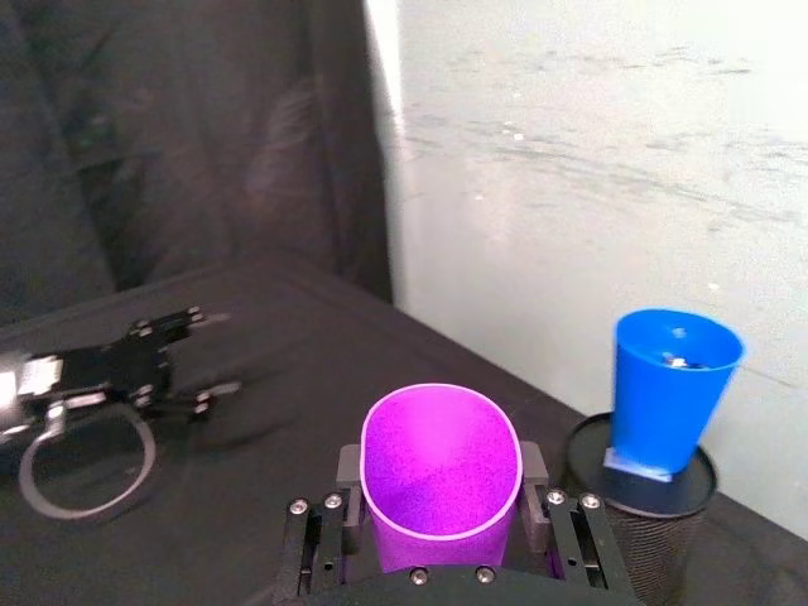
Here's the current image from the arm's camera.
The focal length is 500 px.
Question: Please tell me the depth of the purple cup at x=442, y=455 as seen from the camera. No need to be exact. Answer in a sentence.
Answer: From where the picture was taken, the purple cup at x=442, y=455 is about 17 centimeters away.

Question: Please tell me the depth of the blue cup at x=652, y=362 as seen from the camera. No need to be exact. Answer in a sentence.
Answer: From where the picture was taken, the blue cup at x=652, y=362 is about 25 centimeters away.

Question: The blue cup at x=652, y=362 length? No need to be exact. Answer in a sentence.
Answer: The object referred to as the blue cup at x=652, y=362 is roughly 10 centimeters long.

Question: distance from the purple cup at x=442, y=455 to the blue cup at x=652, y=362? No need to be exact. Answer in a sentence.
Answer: The purple cup at x=442, y=455 and the blue cup at x=652, y=362 sit about 14 centimeters from each other.

